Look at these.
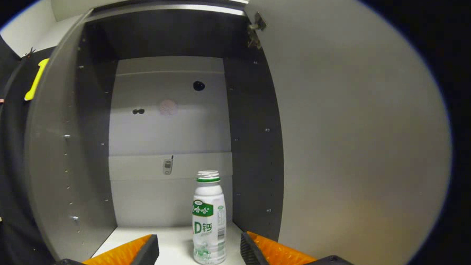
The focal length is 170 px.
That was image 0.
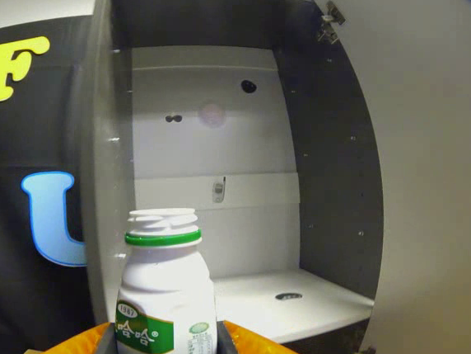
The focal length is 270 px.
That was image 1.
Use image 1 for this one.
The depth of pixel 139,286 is 96 mm.
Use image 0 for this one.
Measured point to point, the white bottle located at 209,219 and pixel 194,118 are 335 mm apart.
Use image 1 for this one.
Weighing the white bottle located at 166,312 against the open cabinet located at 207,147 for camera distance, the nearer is the white bottle.
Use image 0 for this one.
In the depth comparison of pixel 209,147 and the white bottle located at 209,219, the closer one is the white bottle located at 209,219.
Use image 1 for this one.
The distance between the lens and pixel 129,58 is 498 mm.
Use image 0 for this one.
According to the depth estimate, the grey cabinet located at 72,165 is 186 mm from the camera.
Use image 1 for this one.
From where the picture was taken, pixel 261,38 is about 578 mm away.
